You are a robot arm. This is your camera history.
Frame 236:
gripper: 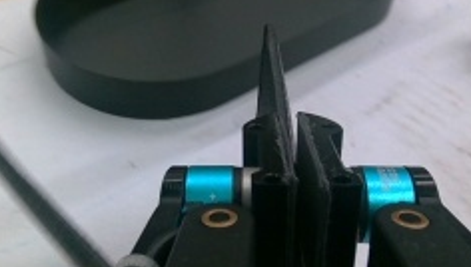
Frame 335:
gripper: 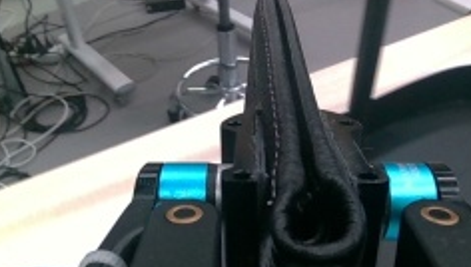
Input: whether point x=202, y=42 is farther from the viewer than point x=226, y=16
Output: yes
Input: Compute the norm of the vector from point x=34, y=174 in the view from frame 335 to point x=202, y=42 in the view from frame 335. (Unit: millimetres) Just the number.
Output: 838
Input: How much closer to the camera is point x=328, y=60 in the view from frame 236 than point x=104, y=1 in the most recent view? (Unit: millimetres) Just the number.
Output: 1828
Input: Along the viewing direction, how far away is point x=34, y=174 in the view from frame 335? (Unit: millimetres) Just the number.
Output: 1205
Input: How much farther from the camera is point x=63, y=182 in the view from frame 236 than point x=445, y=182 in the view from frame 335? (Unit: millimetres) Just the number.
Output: 140
